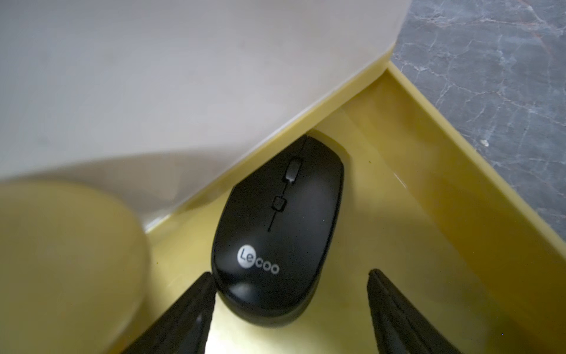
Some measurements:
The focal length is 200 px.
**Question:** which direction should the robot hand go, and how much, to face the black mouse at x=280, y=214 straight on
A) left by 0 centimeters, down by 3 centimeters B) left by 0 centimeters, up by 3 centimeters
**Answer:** B)

